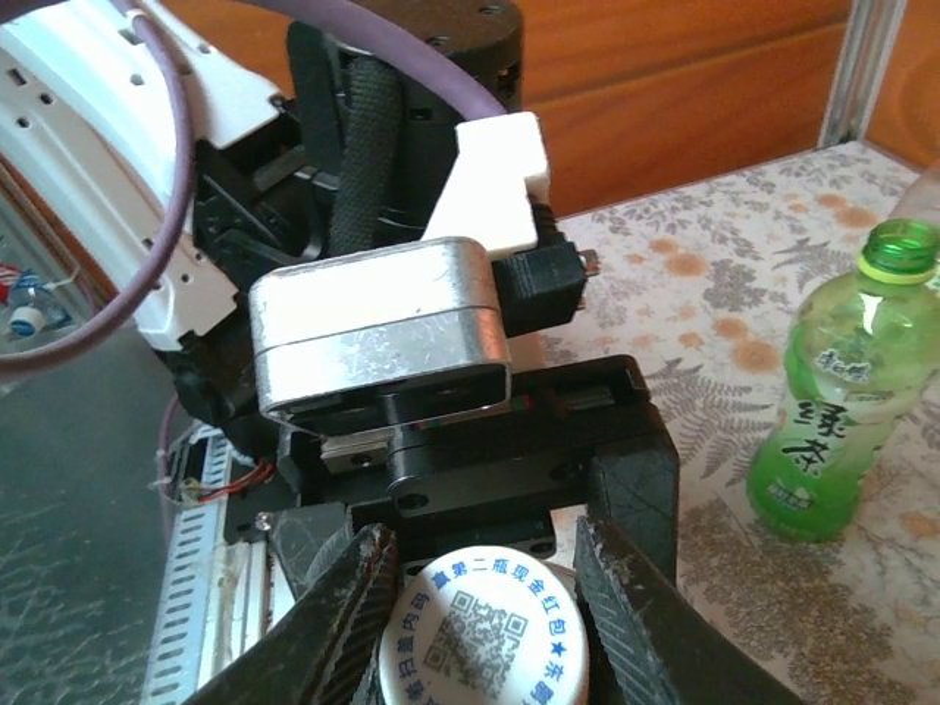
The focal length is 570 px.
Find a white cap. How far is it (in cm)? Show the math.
Pixel: (485, 627)
Opposite edges: (387, 625), (583, 625)
Apparent span = 583 - 387 = 196 px
Physical span ~ 2.7 cm
Distance = focal length * physical span / apparent span = 570 * 2.7 / 196 = 7.9 cm
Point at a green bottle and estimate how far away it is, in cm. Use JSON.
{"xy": [862, 345], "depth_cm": 26.2}
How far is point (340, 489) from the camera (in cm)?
15.2
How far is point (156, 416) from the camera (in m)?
0.568
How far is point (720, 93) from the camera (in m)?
0.723
